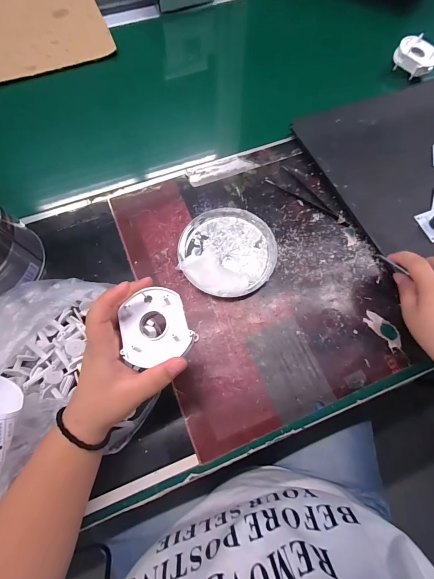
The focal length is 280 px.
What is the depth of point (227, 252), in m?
0.364
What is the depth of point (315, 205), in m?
0.409
